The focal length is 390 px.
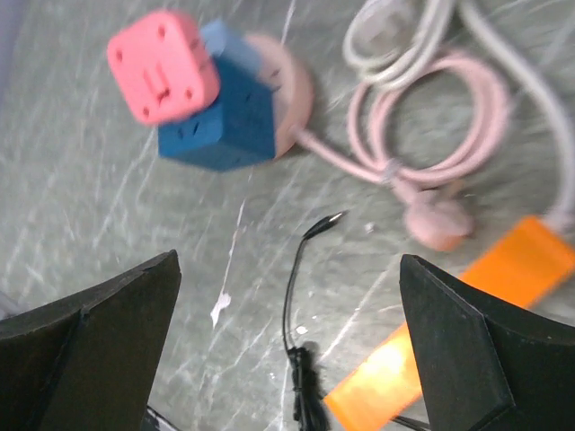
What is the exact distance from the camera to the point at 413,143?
0.263 meters

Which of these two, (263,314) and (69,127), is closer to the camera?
(263,314)

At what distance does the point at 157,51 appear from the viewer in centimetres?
22.9

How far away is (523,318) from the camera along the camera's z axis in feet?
0.265

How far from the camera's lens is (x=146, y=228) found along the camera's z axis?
1.328 ft

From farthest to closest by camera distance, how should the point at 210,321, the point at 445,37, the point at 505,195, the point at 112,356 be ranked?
1. the point at 210,321
2. the point at 445,37
3. the point at 505,195
4. the point at 112,356

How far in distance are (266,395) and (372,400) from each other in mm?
122

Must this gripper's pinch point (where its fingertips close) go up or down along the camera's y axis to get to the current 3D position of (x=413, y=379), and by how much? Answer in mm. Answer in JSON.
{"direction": "down", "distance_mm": 69}

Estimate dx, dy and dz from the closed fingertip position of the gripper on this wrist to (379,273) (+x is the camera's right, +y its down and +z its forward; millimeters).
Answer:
(63, 22, 119)

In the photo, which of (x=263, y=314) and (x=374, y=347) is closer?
(x=374, y=347)

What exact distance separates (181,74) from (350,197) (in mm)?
140

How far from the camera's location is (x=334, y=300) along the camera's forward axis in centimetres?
28.6

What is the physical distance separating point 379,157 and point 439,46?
8.5 cm

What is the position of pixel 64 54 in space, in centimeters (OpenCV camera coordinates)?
(-29.6, -21.4, 52.6)

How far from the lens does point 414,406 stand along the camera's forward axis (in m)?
0.249

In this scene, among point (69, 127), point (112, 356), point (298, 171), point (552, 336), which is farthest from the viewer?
point (69, 127)

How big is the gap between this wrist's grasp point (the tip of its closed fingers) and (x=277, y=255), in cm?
16.8

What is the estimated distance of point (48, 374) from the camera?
0.253 feet

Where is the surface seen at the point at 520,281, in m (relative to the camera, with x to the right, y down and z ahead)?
(0.112, 0.032, 0.180)

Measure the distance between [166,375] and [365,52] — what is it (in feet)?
1.079

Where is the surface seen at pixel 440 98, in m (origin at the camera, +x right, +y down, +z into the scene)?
(0.103, -0.079, 0.256)

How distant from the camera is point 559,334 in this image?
6.8 centimetres

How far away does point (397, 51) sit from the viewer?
240 millimetres

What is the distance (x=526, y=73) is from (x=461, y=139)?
2.02 inches

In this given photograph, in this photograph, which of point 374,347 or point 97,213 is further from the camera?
point 97,213

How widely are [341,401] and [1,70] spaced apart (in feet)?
2.286

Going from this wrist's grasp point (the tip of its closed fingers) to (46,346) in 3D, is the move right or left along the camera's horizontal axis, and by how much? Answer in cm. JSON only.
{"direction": "left", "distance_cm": 4.8}
